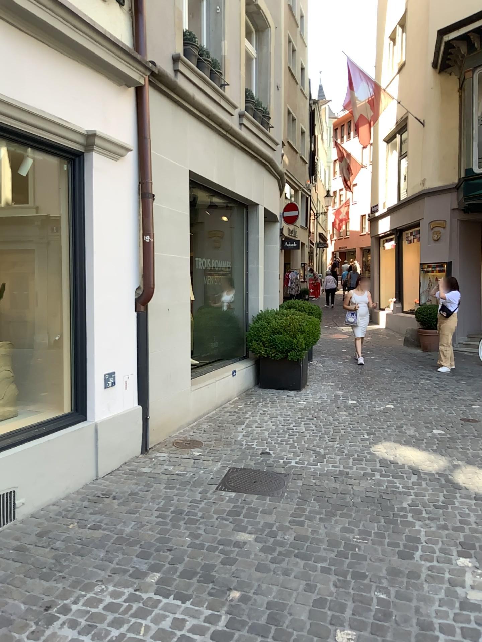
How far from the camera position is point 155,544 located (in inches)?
123

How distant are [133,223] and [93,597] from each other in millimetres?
2998

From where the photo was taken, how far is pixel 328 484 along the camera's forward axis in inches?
162

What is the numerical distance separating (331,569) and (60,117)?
10.8 ft

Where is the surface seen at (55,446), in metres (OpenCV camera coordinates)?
(-1.29, 0.88, 3.70)

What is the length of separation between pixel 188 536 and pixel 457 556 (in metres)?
1.57

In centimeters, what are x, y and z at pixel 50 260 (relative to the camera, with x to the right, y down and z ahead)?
(-165, -50, 459)

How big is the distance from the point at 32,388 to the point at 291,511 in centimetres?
250

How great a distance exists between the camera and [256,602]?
8.57 feet

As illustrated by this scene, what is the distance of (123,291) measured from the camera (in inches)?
178

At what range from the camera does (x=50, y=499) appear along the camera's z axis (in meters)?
3.66

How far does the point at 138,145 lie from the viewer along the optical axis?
460 cm

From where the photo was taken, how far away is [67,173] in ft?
13.5

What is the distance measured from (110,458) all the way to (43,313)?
1375 millimetres

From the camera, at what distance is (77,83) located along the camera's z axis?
12.6 feet

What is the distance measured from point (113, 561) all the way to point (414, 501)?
7.01ft

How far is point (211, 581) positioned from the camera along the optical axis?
277cm

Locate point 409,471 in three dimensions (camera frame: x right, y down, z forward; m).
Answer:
(1.38, 1.26, 4.41)
